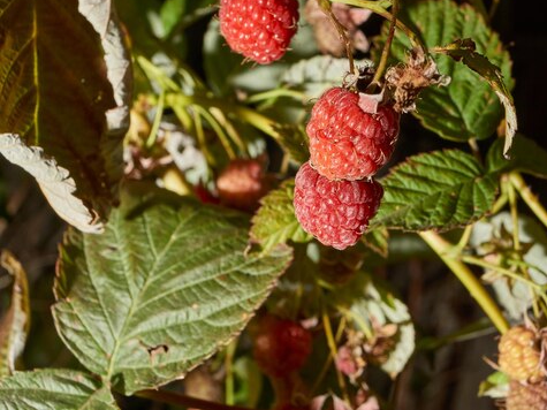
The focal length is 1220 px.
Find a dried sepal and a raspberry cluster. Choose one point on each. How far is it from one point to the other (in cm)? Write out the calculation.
Dried sepal: at (413, 80), depth ≈ 25.5 cm
Raspberry cluster: at (343, 166), depth ≈ 25.5 cm
Offset in the image plane ≈ 2.3 cm
Depth offset = 25.5 − 25.5 = 0.0 cm
Distance = √(offset in the image plane² + depth offset²) = √(2.3² + 0.0²) = 2.3 cm
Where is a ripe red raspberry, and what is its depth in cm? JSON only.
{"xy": [350, 136], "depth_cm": 24.5}
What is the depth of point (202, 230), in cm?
32.8
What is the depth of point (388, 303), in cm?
36.4
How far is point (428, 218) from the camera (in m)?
0.303
